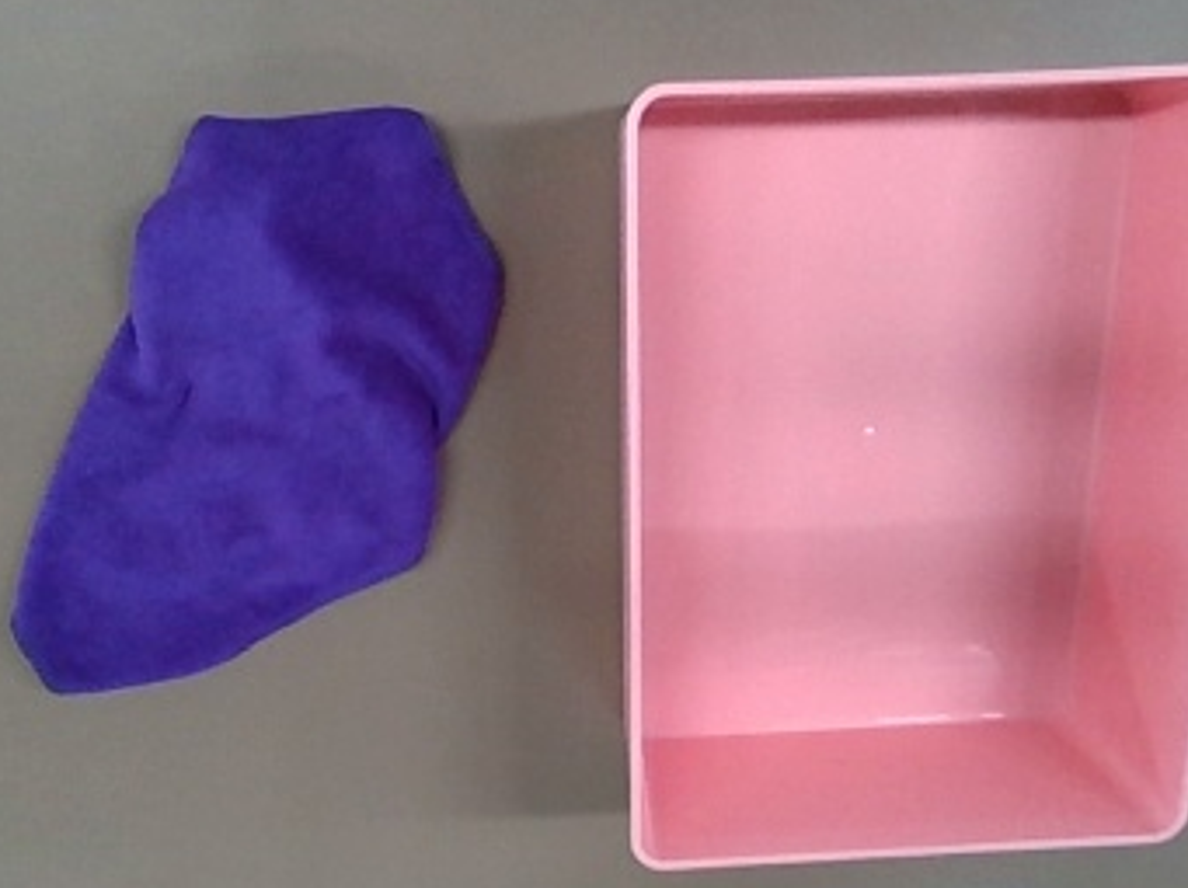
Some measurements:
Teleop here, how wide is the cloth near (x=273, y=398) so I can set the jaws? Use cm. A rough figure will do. Approx. 16 cm.
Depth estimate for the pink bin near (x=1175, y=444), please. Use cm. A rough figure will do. Approx. 56 cm.
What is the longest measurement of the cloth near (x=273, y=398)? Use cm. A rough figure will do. Approx. 28 cm.
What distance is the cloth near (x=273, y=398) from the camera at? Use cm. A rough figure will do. Approx. 60 cm.
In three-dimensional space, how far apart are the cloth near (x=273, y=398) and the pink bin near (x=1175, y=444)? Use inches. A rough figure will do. Approx. 15 in.
